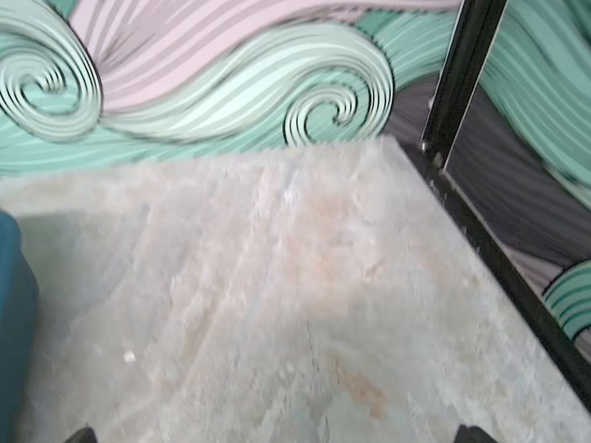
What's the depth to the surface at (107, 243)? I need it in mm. 342 millimeters
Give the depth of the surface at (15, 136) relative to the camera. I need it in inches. 16.1 inches
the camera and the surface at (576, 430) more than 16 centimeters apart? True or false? true
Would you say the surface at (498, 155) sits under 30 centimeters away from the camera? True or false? false
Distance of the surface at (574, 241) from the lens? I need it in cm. 33.8 centimeters
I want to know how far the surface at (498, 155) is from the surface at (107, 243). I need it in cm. 43.1 centimeters
